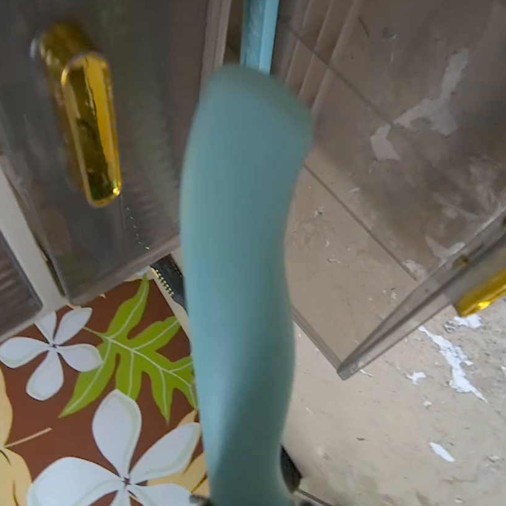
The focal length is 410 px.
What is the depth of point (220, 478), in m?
0.083
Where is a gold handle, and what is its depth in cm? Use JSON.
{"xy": [77, 73], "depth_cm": 9.2}
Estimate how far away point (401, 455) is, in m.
0.330
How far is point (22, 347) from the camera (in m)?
0.644
